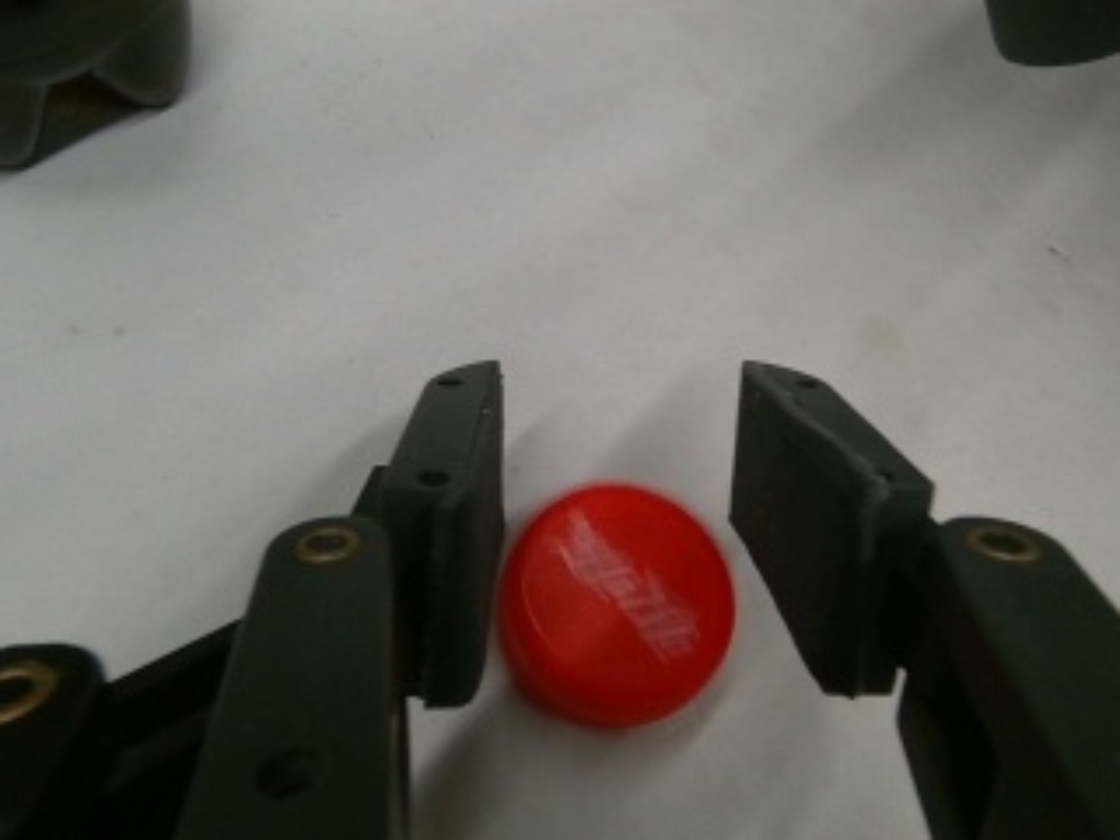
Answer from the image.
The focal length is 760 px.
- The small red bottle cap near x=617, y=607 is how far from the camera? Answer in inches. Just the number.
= 3.2
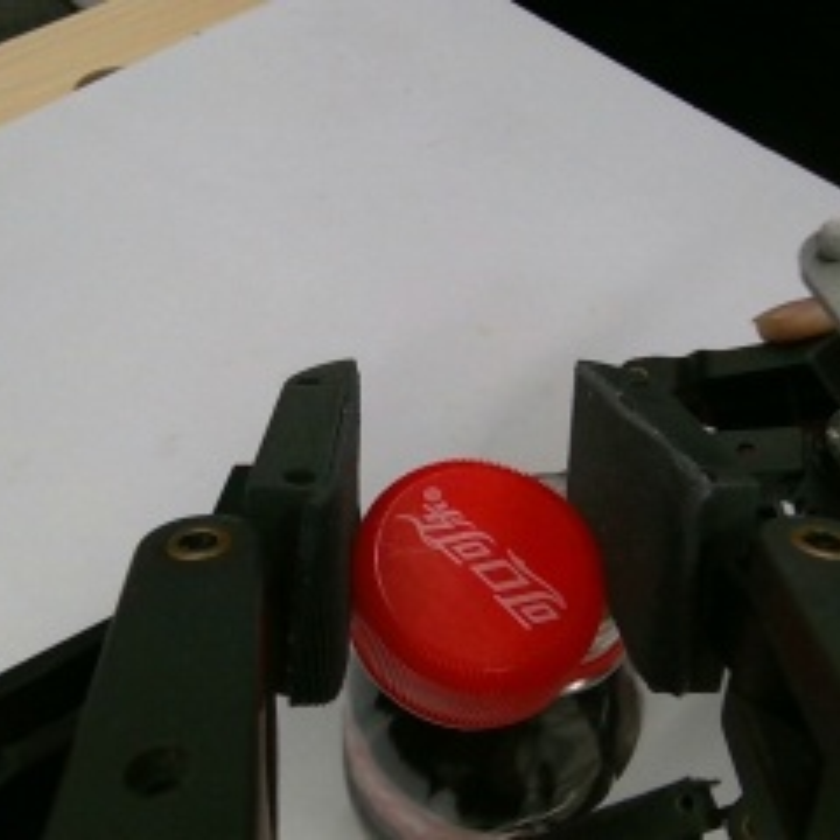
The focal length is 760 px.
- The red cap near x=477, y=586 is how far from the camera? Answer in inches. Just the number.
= 3.1
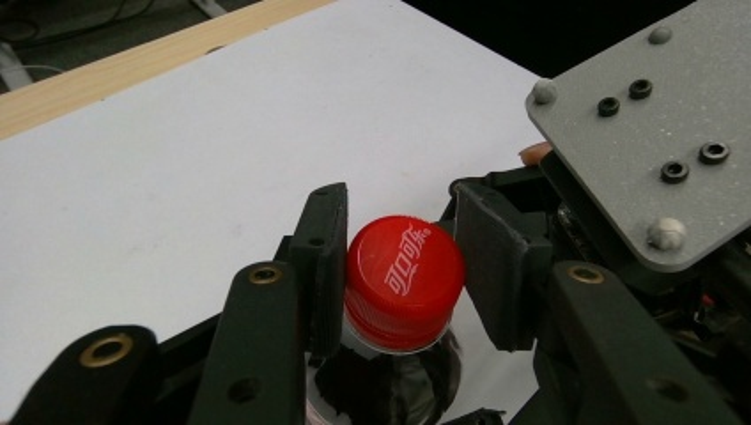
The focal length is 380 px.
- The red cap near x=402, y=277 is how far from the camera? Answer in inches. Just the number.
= 3.4
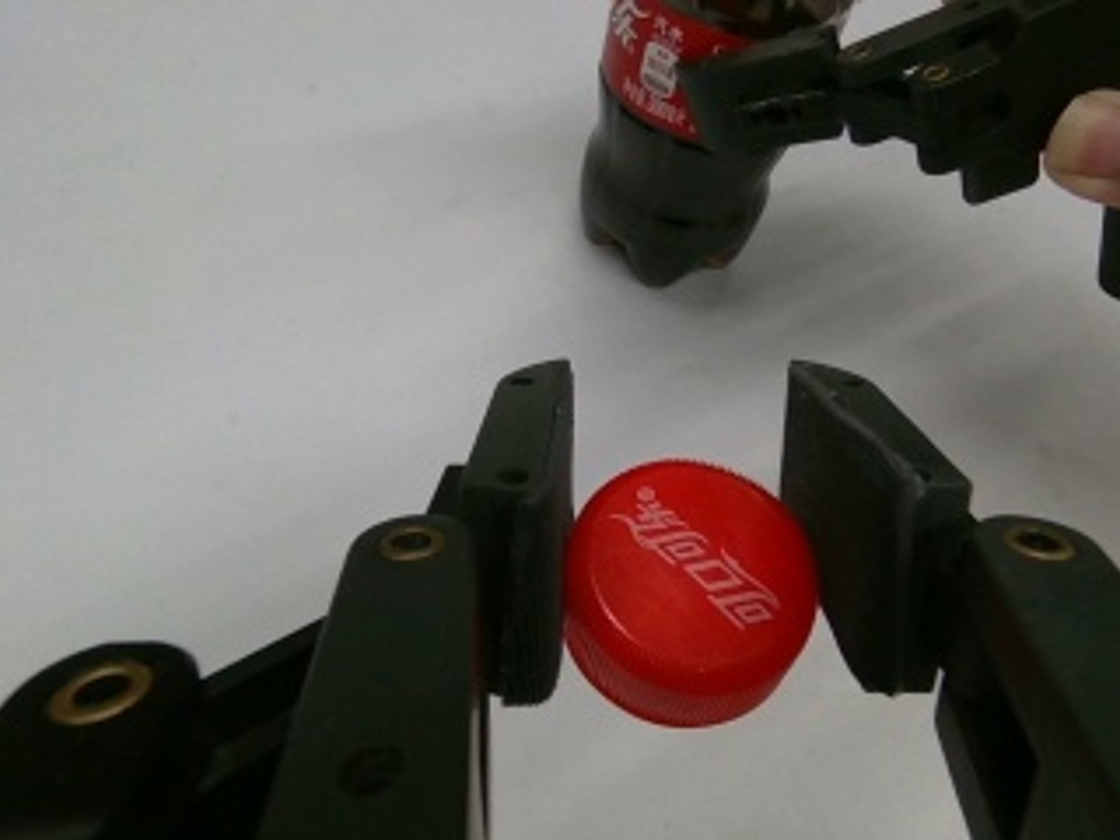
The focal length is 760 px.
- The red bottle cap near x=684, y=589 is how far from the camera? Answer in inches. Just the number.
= 3.1
